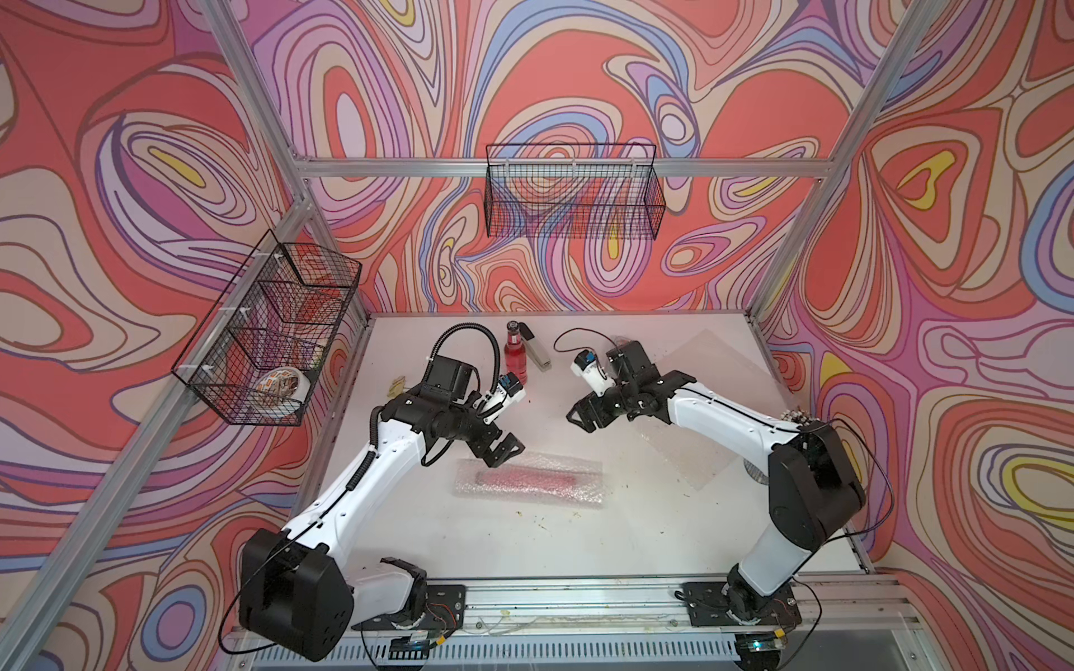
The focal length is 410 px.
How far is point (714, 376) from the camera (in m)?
1.08
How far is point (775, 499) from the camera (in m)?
0.49
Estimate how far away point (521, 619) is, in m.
0.74
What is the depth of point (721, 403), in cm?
58.0
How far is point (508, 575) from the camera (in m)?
0.83
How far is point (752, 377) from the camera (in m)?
1.09
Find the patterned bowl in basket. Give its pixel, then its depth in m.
(282, 390), 0.732 m
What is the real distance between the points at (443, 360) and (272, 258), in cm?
45.2
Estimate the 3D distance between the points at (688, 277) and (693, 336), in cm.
17.0
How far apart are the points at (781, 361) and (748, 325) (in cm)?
13.9
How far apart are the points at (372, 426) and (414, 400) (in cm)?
7.6
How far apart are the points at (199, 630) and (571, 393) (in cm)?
81.8
